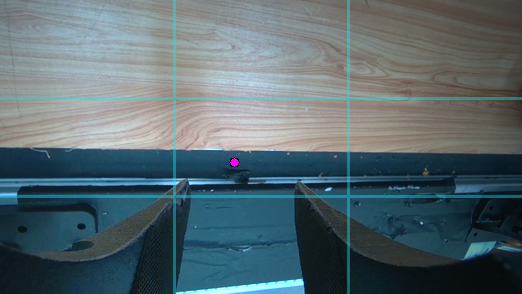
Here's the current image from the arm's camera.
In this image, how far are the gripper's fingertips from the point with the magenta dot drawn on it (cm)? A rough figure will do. 13 cm
